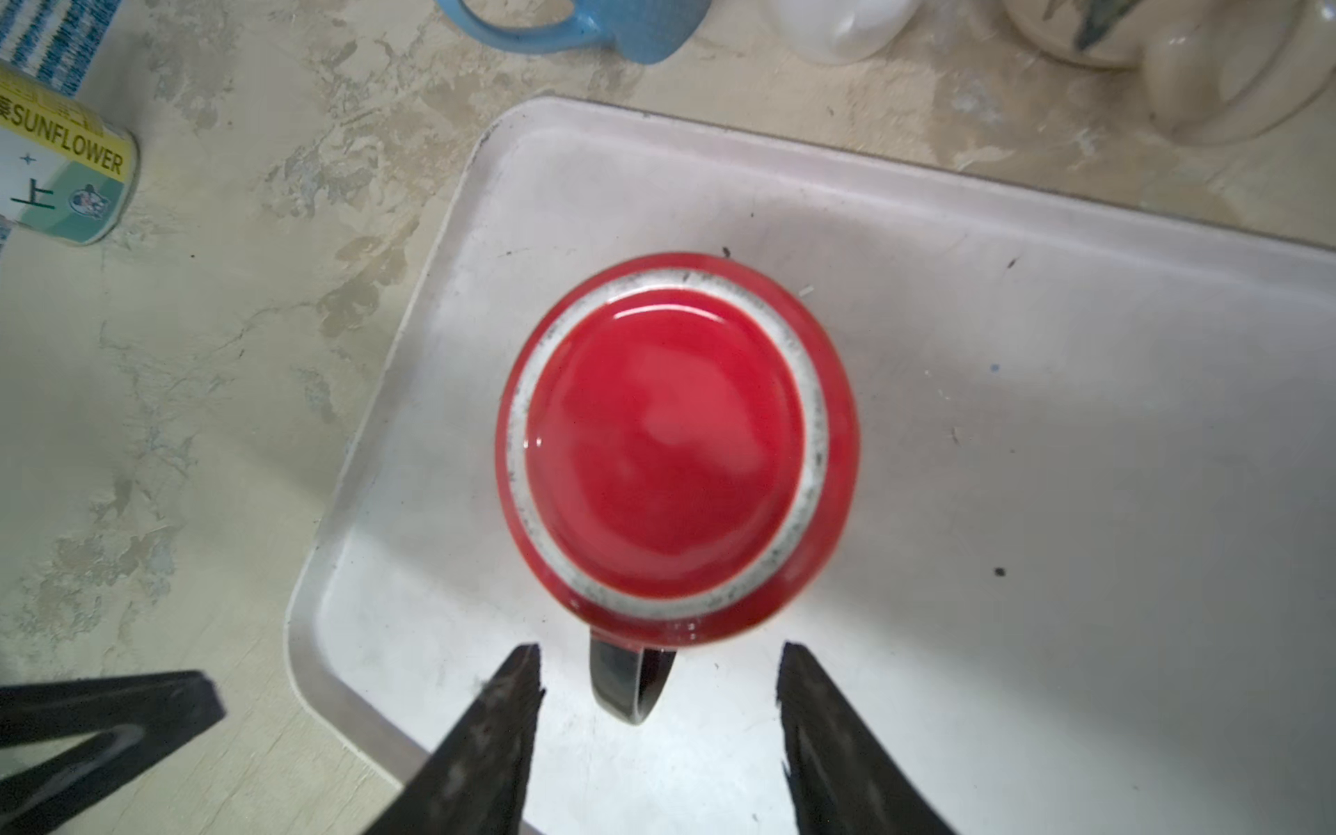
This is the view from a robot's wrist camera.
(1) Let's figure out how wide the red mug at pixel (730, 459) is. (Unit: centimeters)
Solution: 8.8
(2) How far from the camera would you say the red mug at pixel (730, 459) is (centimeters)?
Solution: 11.0
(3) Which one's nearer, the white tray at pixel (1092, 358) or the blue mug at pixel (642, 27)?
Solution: white tray
